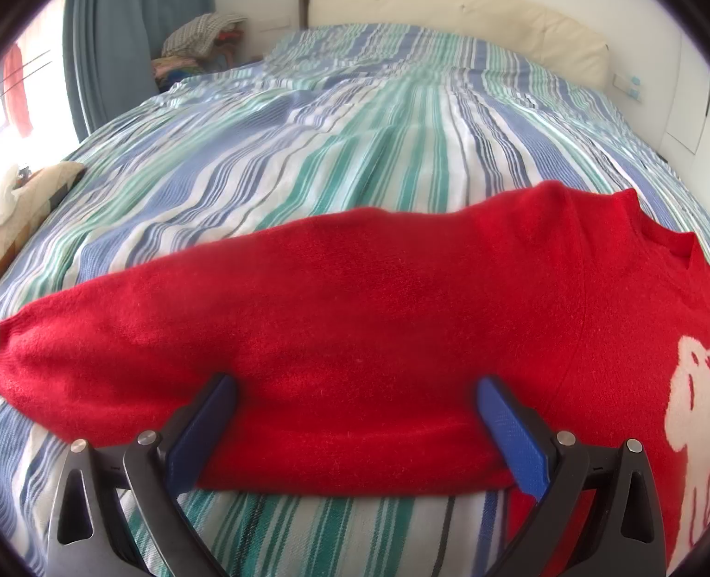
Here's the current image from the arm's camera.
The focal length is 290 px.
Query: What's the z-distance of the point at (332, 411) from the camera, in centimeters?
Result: 8.1
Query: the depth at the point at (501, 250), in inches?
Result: 4.9
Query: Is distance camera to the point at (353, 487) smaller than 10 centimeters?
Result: Yes.
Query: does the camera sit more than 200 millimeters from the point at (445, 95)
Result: Yes.
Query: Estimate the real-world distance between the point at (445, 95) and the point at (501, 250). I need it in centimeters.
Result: 39.2
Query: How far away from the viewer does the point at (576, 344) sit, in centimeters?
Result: 9.1
